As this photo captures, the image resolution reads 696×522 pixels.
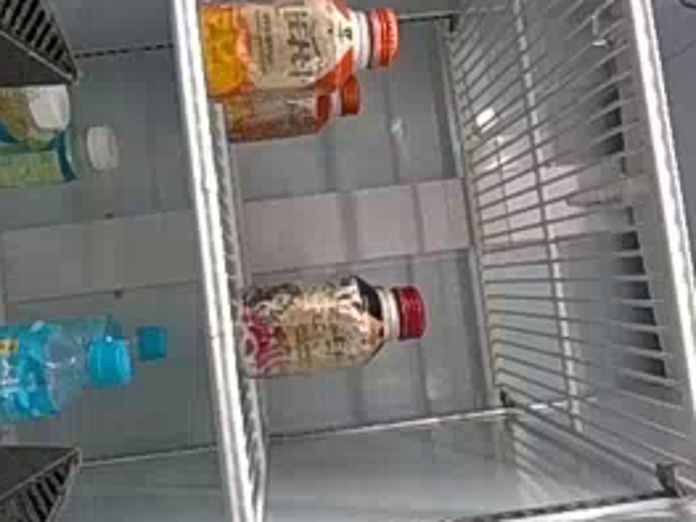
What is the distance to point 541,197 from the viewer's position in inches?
21.34

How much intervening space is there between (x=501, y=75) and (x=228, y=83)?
0.316m

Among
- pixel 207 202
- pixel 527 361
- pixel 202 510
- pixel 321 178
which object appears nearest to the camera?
pixel 207 202

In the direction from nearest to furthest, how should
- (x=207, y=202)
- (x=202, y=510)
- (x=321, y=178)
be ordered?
(x=207, y=202) → (x=202, y=510) → (x=321, y=178)

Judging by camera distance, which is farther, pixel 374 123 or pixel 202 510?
pixel 374 123

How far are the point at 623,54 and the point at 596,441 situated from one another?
0.309m

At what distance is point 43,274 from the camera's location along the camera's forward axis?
0.663 m

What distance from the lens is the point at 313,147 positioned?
2.380 feet

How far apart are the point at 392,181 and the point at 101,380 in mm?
455

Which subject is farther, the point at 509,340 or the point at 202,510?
the point at 509,340

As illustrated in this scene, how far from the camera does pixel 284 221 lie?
0.693 meters

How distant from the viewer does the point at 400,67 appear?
0.739 meters

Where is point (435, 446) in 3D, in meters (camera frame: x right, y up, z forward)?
(0.086, -0.186, 0.587)

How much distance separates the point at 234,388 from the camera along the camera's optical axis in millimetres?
339

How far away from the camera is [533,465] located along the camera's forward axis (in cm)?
50.1

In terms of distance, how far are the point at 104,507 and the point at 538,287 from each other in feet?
1.578

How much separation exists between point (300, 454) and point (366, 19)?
0.431m

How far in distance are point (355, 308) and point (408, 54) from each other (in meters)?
0.459

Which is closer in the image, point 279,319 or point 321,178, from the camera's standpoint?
point 279,319

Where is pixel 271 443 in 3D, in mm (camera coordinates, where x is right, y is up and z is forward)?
(-89, -210, 655)

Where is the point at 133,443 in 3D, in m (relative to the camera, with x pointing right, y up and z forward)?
(-0.259, -0.221, 0.672)

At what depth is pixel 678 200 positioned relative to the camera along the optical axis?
372 mm

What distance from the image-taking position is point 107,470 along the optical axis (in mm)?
618
